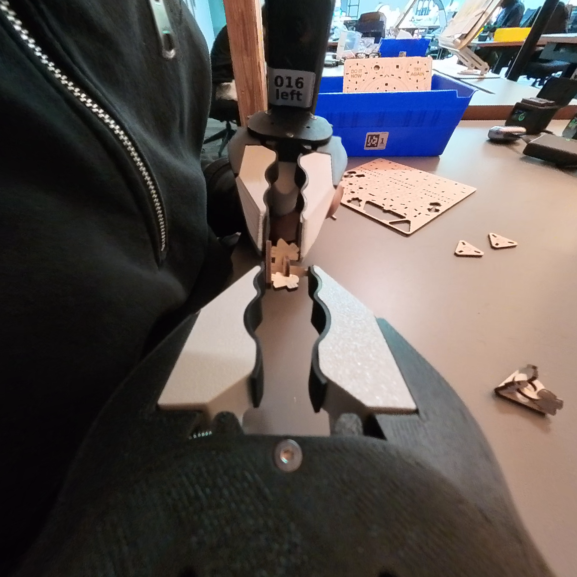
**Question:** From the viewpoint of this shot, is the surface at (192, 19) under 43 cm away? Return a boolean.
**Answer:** true

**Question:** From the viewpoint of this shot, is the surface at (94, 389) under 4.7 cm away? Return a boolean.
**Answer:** false

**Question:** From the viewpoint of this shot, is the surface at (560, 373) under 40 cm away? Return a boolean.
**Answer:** true

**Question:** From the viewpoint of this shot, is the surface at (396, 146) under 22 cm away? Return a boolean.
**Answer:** false

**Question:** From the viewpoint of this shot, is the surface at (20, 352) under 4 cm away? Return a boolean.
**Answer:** false

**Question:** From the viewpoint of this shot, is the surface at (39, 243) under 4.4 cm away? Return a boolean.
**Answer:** false

